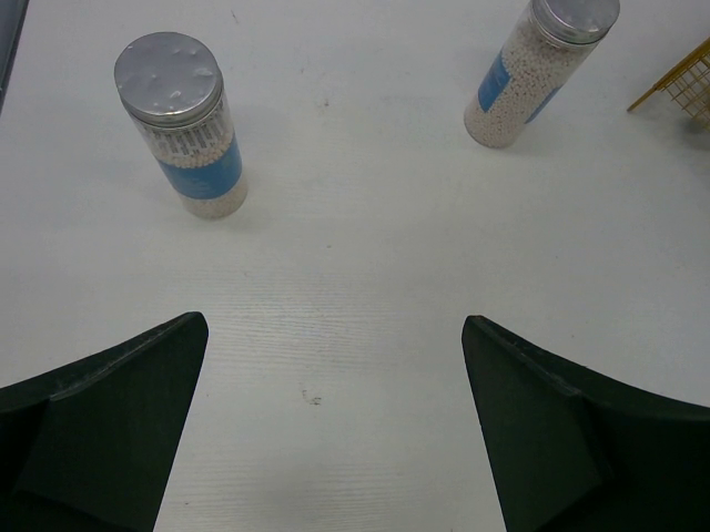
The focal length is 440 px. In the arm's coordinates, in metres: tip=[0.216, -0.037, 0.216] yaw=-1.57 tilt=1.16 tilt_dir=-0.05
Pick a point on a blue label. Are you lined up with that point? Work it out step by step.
Blue label: pixel (208, 182)
Going straight down, the gripper lands at: (313, 365)
Offset right in the image ≈ -0.081 m
Offset up in the image ≈ 0.122 m
Image right, in the arm's axes = (cos(yaw), sin(yaw)) = (cos(-1.57), sin(-1.57)) = (0.001, -1.000)
Image up, in the arm's axes = (-sin(yaw), cos(yaw)) = (1.000, 0.001)
Move = offset right * image right + offset up * image up = -0.081 * (0.001, -1.000) + 0.122 * (1.000, 0.001) = (0.122, 0.081) m
Target = tip + move = (0.216, -0.037) + (0.122, 0.081) = (0.338, 0.044) m
Distance to move = sqrt(0.122^2 + 0.081^2) = 0.146 m
Lined up (within 0.02 m)? 0.146 >= 0.02, so no
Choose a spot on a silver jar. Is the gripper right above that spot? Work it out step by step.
Silver jar: pixel (166, 72)
Going straight down, the gripper lands at: (313, 365)
Offset right in the image ≈ -0.091 m
Offset up in the image ≈ 0.147 m
Image right, in the arm's axes = (cos(yaw), sin(yaw)) = (cos(-1.57), sin(-1.57)) = (0.001, -1.000)
Image up, in the arm's axes = (-sin(yaw), cos(yaw)) = (1.000, 0.001)
Move = offset right * image right + offset up * image up = -0.091 * (0.001, -1.000) + 0.147 * (1.000, 0.001) = (0.147, 0.091) m
Target = tip + move = (0.216, -0.037) + (0.147, 0.091) = (0.363, 0.054) m
Distance to move = sqrt(0.147^2 + 0.091^2) = 0.173 m
Lined up (within 0.02 m)? 0.173 >= 0.02, so no
